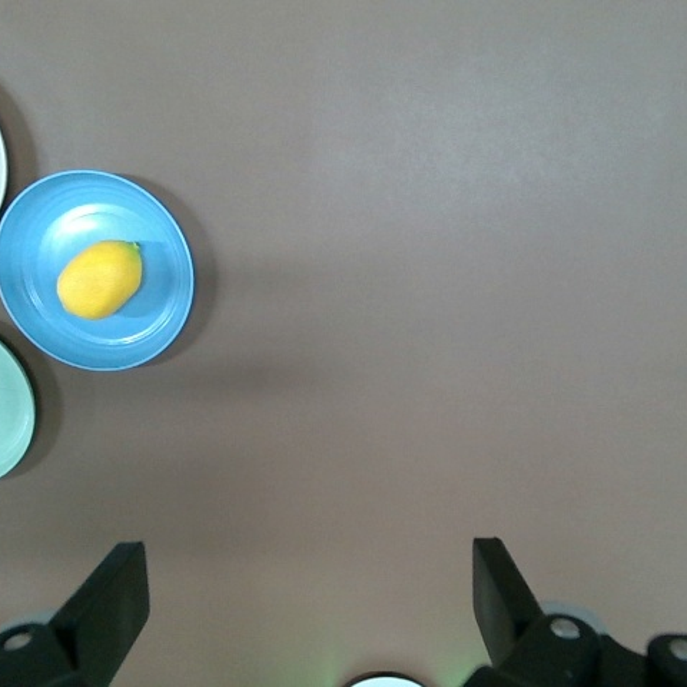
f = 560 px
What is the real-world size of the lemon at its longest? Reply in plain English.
The longest side of the lemon is approximately 9.1 centimeters.
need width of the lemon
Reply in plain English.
Side to side, the width of the lemon is about 6.1 centimeters.
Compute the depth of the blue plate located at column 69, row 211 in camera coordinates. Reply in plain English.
The blue plate located at column 69, row 211 has a depth from the camera of 55.3 centimeters.
